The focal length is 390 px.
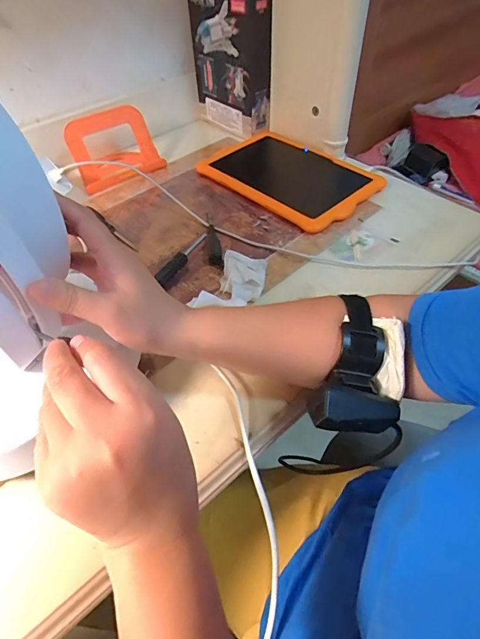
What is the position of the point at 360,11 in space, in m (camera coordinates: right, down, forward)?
(0.155, -0.399, 0.504)

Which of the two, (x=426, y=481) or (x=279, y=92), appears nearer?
(x=426, y=481)

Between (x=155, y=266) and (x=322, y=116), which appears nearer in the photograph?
(x=155, y=266)

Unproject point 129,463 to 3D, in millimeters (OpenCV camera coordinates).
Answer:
(-53, 69, 187)

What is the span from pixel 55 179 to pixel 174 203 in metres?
0.174

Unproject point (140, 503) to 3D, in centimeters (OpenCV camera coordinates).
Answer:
(-5.0, 9.3, 19.7)

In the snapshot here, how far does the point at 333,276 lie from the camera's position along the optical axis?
0.496 m

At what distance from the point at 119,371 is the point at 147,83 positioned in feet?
2.347

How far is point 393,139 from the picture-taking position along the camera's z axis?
125.7cm

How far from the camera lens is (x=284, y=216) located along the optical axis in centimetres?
56.2

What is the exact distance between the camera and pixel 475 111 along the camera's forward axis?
1270 millimetres

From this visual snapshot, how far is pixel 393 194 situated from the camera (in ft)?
1.970

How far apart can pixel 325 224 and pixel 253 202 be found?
12.1 centimetres

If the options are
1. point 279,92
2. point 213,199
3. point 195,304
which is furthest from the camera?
point 279,92

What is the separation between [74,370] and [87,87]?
65.6cm

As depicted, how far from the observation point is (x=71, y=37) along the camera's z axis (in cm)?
61.3

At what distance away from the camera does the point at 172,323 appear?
29.1 cm

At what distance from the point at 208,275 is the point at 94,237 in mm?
226

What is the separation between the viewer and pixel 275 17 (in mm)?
600

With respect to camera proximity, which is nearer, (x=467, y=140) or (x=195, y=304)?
(x=195, y=304)

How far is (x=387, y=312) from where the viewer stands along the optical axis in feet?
1.080

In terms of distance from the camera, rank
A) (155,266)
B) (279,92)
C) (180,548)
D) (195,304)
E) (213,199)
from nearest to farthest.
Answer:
(180,548)
(195,304)
(155,266)
(213,199)
(279,92)

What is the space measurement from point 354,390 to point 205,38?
0.680 metres
